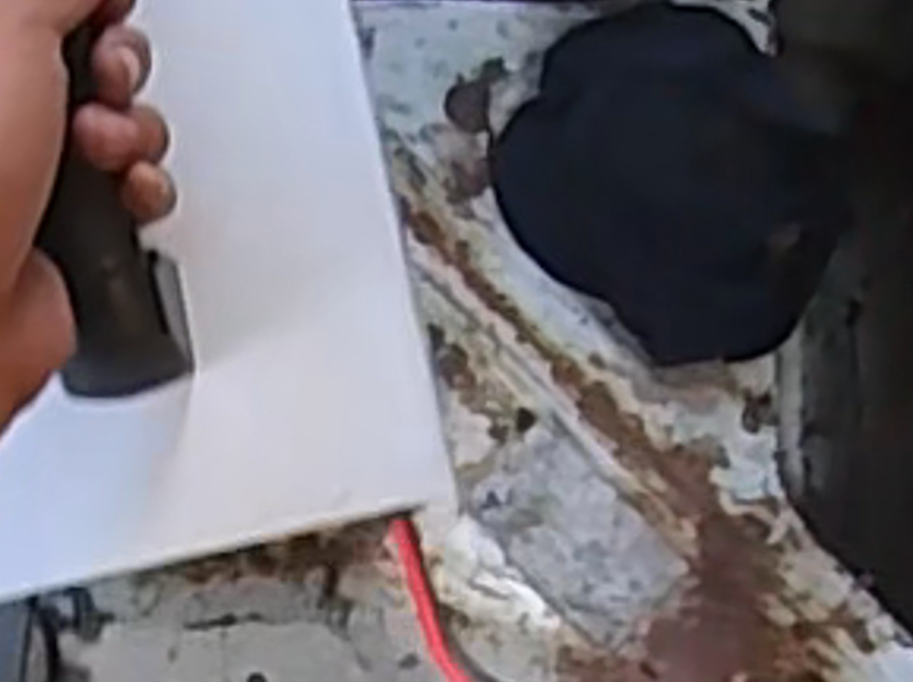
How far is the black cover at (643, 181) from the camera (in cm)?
72.0
